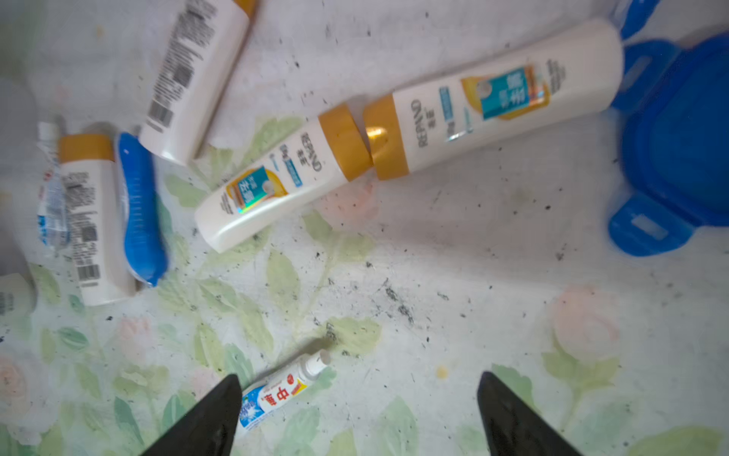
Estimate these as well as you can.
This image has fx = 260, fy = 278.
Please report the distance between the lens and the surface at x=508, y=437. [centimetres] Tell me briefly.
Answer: Roughly 7.6 centimetres from the viewpoint.
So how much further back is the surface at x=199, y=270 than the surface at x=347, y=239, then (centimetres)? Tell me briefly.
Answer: Around 2.7 centimetres, I think.
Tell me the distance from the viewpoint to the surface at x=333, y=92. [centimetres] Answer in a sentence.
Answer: That's 16.7 centimetres.
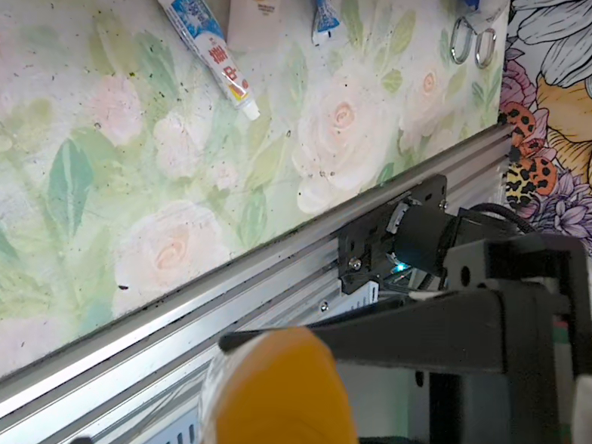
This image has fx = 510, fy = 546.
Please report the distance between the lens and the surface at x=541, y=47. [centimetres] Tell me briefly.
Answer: Roughly 70.6 centimetres from the viewpoint.
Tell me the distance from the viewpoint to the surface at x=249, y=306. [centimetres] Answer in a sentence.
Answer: That's 42.4 centimetres.
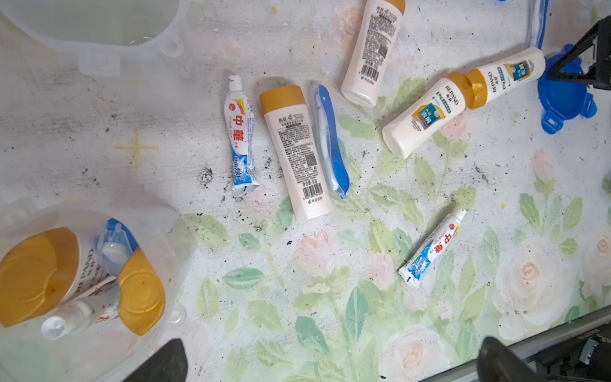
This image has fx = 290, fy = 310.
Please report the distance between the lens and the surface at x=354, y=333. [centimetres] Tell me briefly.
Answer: Roughly 31.0 centimetres from the viewpoint.
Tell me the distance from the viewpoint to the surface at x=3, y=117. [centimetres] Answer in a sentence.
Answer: That's 25.1 centimetres.
